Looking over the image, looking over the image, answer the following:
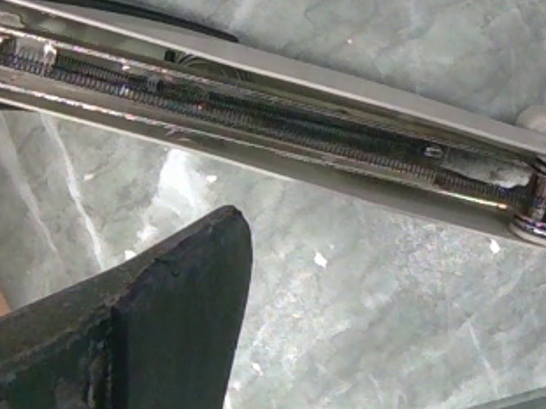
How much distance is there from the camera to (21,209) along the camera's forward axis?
21.4 centimetres

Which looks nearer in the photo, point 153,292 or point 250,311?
point 153,292

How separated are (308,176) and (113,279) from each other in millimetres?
70

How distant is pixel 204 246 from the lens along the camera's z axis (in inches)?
4.96

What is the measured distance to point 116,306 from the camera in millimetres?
100

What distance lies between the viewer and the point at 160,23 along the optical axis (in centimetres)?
18.3

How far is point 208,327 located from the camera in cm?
12.9

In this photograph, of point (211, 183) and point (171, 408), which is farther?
point (211, 183)

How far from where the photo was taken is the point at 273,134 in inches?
6.87

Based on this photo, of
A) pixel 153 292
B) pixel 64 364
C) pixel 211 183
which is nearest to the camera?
pixel 64 364

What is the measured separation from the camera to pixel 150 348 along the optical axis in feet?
0.35

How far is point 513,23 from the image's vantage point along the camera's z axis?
17.7 centimetres

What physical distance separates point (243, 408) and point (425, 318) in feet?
0.19

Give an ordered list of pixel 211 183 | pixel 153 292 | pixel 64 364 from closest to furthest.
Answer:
pixel 64 364
pixel 153 292
pixel 211 183

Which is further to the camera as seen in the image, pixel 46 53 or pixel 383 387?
pixel 383 387

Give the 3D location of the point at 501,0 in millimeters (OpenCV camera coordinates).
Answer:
(55, -50, 175)

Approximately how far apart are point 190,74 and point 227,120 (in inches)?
0.50

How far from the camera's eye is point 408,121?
0.554 ft

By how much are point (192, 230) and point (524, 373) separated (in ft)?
0.41

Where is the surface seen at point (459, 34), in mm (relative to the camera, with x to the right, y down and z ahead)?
(46, -42, 180)

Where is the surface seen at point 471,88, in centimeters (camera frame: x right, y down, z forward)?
(5.0, -2.9, 18.4)

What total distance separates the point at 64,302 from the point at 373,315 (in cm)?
12.2
